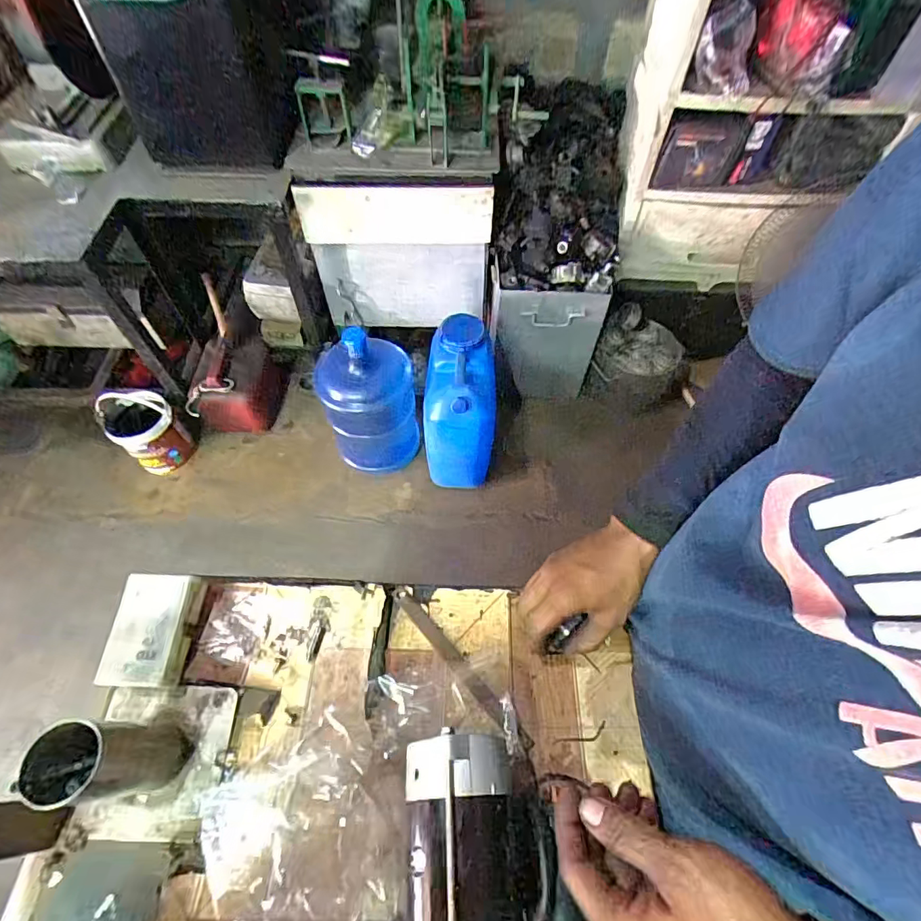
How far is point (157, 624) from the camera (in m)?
0.447
